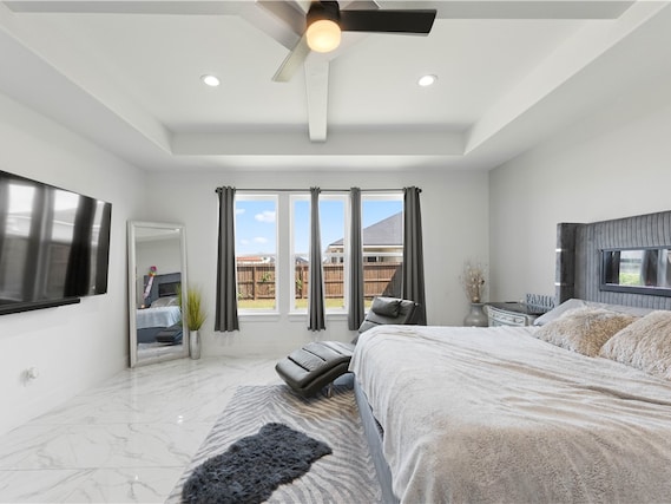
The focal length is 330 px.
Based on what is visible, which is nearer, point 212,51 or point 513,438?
point 513,438

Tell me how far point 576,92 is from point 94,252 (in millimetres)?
4386

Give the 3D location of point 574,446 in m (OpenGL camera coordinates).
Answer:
(0.74, -0.60, -1.03)

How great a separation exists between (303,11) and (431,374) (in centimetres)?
180

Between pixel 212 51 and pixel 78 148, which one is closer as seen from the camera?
pixel 212 51

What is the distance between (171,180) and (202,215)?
63cm

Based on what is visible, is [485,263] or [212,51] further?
[485,263]

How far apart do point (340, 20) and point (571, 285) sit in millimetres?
2823

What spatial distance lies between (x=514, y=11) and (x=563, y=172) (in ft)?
6.58

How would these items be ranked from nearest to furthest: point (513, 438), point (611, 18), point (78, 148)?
1. point (513, 438)
2. point (611, 18)
3. point (78, 148)

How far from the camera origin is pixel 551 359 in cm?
183

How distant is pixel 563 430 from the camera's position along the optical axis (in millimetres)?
1065

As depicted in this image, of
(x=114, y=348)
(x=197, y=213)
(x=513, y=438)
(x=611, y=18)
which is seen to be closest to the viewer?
(x=513, y=438)

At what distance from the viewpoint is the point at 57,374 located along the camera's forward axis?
2.89 m

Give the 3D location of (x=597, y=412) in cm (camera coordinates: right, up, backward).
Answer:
(93, -57, -119)

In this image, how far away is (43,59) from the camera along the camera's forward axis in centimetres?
199

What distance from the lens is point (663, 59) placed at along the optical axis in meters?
2.07

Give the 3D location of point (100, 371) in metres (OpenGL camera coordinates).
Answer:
(-2.49, -1.26, -3.47)

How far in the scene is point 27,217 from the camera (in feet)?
8.10

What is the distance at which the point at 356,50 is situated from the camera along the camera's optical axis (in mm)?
2311

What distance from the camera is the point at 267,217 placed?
15.5 feet

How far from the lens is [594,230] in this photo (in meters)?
2.74

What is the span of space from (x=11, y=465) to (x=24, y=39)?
2.55 m
